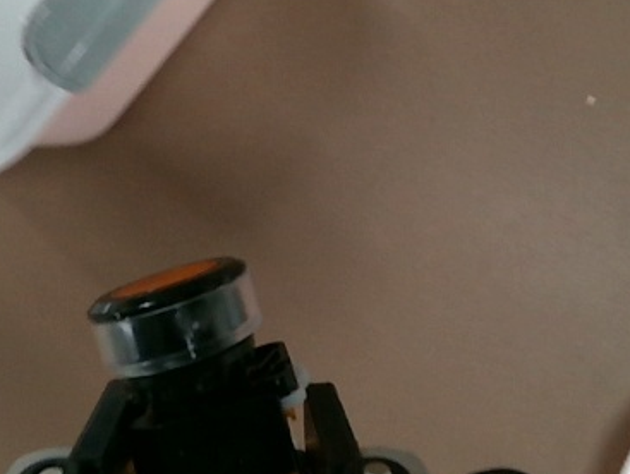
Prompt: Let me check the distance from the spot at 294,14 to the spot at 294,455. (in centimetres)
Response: Straight line: 32.5 centimetres.

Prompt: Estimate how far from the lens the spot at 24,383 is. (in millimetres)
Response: About 444 millimetres from the camera.

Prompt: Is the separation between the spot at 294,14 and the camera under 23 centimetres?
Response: no

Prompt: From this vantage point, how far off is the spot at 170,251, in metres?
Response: Roughly 0.427 metres from the viewpoint.

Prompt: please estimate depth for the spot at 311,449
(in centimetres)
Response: 14.5 centimetres.

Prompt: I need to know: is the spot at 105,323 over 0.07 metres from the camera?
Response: yes

